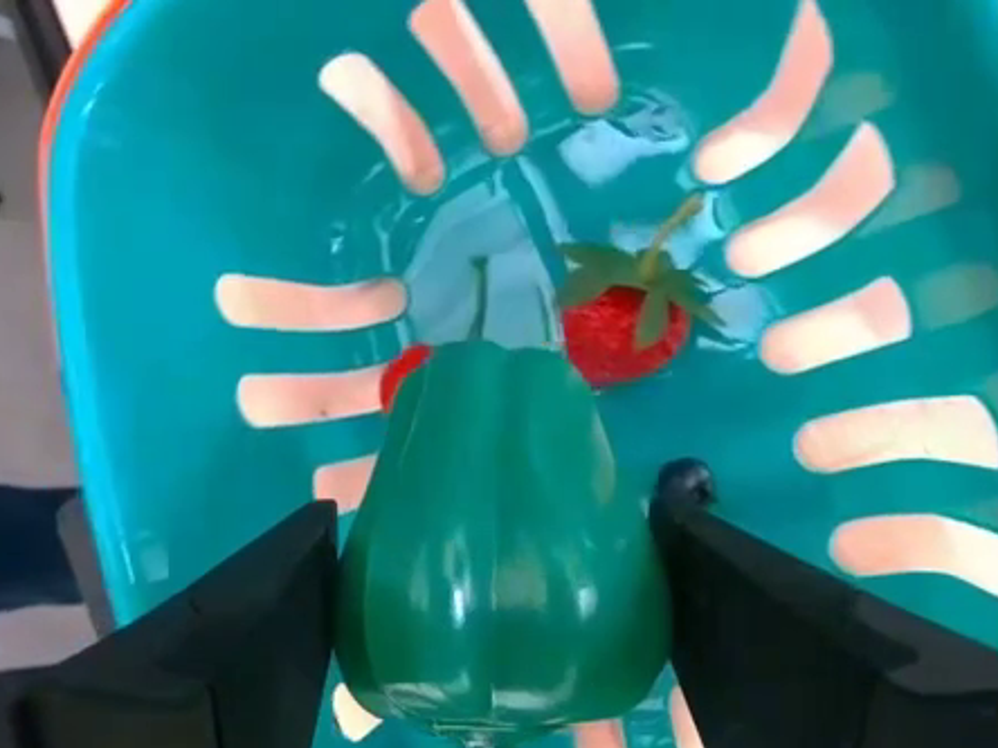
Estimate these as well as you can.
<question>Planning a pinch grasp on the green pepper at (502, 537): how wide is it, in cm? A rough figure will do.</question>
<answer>I'd say 4 cm.</answer>
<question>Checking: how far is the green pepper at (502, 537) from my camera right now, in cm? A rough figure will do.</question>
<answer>Depth: 9 cm.</answer>
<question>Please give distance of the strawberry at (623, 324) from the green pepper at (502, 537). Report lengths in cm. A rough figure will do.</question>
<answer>The distance is about 10 cm.</answer>
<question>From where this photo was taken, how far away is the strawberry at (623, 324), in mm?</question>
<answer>Maybe 173 mm.</answer>
